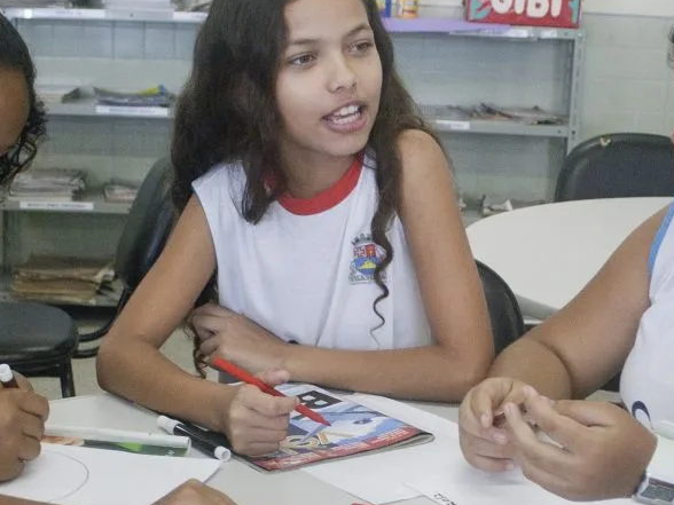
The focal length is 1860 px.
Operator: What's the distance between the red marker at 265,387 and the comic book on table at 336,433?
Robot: 0.13 m
